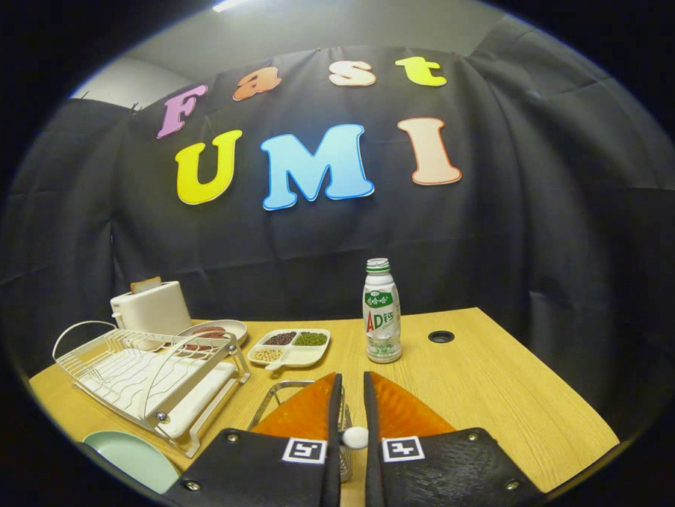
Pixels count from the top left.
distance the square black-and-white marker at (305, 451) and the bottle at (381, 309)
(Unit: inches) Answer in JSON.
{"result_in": 12.8}
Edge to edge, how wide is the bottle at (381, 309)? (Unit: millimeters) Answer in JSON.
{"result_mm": 60}
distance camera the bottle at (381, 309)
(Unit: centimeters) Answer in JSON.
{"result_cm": 38.1}
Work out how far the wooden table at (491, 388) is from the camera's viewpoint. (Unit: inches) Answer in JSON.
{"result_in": 10.8}
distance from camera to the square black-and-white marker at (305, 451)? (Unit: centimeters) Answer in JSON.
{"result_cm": 6.0}
